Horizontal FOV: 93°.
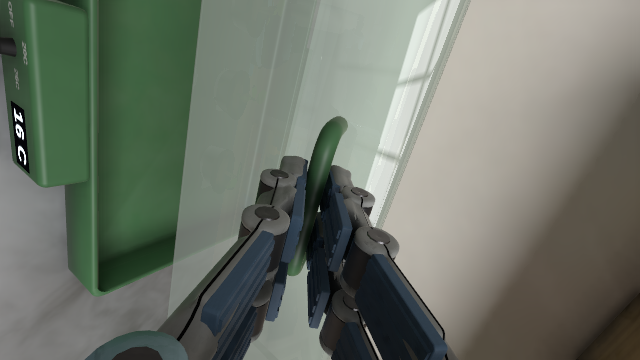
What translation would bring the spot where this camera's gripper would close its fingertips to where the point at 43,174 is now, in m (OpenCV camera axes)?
(-0.180, -0.023, 0.056)

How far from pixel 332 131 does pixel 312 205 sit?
0.036m

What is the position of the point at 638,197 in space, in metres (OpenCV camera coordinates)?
(0.365, 0.020, 0.347)

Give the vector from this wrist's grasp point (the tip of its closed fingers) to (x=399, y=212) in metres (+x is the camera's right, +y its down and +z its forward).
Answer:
(0.142, 0.037, 0.369)

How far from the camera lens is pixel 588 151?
1.178 ft

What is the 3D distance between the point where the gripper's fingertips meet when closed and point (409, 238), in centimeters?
41.4

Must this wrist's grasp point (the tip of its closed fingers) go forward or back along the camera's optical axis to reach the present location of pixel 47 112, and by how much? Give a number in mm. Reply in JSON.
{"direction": "forward", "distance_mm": 44}

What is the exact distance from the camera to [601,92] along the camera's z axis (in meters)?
0.338

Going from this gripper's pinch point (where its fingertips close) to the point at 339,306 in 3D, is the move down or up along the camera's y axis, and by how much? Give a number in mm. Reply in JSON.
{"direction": "down", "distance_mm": 25}

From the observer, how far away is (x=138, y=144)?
0.971ft

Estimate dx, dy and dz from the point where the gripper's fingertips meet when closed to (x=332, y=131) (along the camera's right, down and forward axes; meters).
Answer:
(0.012, -0.041, -0.011)

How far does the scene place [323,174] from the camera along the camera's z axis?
0.452 feet

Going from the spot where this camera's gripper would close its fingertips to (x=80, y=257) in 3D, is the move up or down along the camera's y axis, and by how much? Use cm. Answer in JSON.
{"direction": "down", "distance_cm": 5.0}

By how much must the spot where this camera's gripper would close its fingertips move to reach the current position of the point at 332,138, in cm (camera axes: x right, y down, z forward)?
(1.2, -3.7, -1.2)

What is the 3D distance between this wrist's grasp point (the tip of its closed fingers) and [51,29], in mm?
188

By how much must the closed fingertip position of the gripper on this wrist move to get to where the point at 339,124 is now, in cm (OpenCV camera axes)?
(1.6, -4.5, -0.5)

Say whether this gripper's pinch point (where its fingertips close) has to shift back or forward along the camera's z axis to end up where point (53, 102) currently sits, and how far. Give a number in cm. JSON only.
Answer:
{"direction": "forward", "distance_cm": 4.5}

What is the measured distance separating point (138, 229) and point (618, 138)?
548 millimetres

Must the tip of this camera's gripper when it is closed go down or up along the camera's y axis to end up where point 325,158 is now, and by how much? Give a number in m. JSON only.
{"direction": "up", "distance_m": 0.028}
